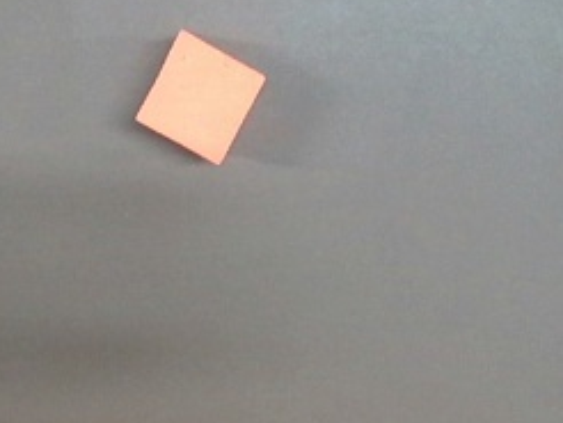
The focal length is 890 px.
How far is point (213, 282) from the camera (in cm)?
62.8
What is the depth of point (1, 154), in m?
0.609
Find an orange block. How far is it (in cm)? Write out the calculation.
Pixel: (204, 92)
Endpoints: (177, 142), (224, 52)
Size in the image = sqrt((224 - 177)**2 + (142 - 52)**2) = 102 px
Real size ~ 6.0 cm
Distance = focal length * real size / size in the image = 890 * 6.0 / 102 = 52.4 cm
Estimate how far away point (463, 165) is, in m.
0.595
